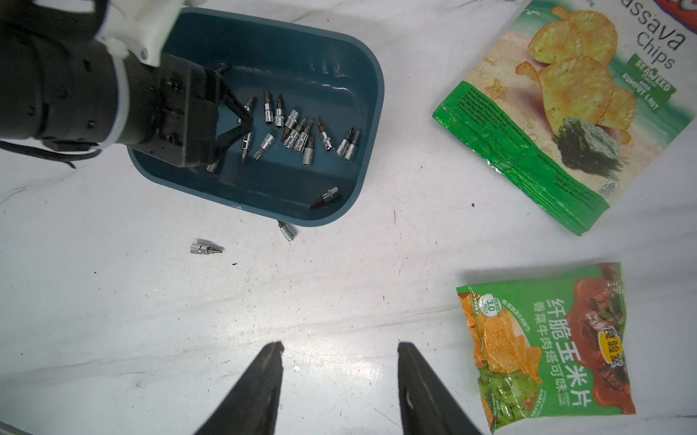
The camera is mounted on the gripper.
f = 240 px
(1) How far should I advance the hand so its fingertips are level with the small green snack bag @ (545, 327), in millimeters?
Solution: 104 millimeters more.
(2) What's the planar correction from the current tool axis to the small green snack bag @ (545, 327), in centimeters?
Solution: Shift 19.5 centimeters right and 10.4 centimeters down.
